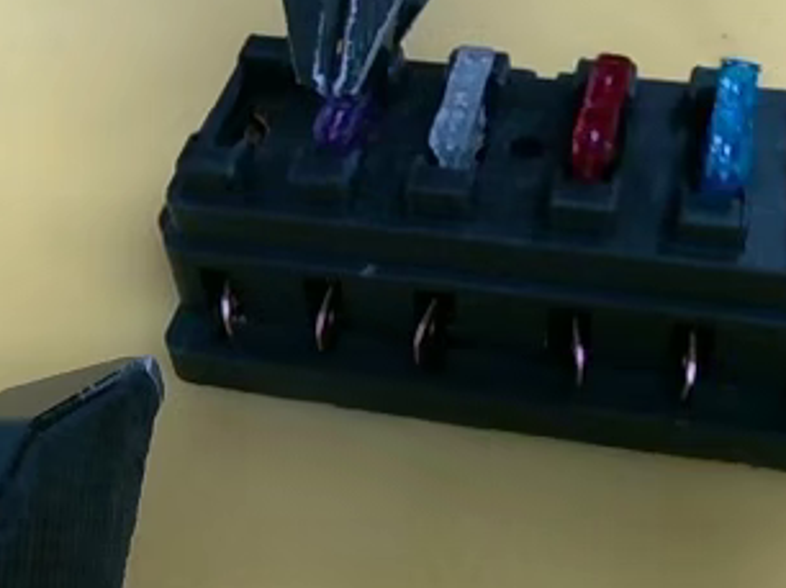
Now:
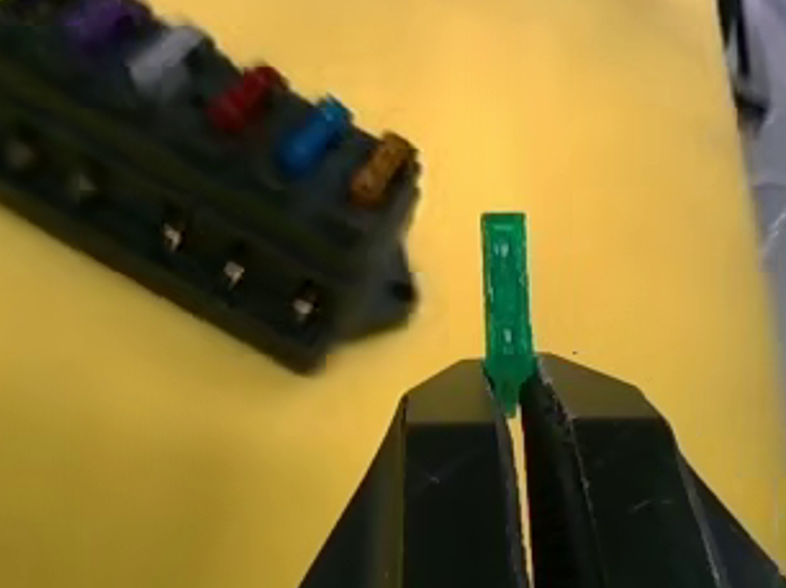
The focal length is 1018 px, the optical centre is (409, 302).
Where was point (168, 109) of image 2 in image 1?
[491, 177]
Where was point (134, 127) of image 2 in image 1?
[467, 225]
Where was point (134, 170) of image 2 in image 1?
[490, 286]
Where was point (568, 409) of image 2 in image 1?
on the gripper
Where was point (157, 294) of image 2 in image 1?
[576, 434]
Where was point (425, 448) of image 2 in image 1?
on the gripper
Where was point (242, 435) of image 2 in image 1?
out of view
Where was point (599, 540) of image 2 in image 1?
on the gripper
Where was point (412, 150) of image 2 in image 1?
out of view
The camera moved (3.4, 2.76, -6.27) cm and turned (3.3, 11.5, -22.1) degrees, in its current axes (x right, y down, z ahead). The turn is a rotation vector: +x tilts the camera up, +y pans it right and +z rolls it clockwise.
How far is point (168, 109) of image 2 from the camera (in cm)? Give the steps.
In image 1: (491, 177)
Lens distortion: small
Corrected for the turn = (491, 177) rotated by (-3.3, -11.5, 22.1) degrees = (321, 236)
Parallax in x = 321 - 168 = 153 px
Pixels from centre = 321 - 409 = -88 px
Depth = (focal length * move right - pixels from centre * move ahead) / parallax = (1018 * 3.4 - (-88) * (-6.27)) / 153 = (3461.2 - 551.76) / 153 = 2909.44 / 153 = 19.0 cm
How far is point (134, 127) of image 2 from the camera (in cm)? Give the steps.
In image 1: (467, 225)
Lens distortion: small
Corrected for the turn = (467, 225) rotated by (-3.3, -11.5, 22.1) degrees = (280, 271)
Parallax in x = 280 - 134 = 146 px
Pixels from centre = 280 - 409 = -129 px
Depth = (focal length * move right - pixels from centre * move ahead) / parallax = (1018 * 3.4 - (-129) * (-6.27)) / 146 = (3461.2 - 808.83) / 146 = 2652.37 / 146 = 18.2 cm
